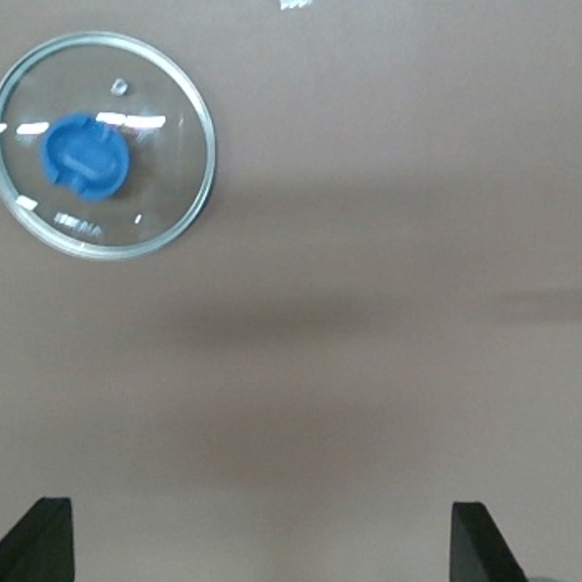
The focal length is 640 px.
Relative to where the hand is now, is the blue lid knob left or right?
left
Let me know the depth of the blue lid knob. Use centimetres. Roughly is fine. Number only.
46
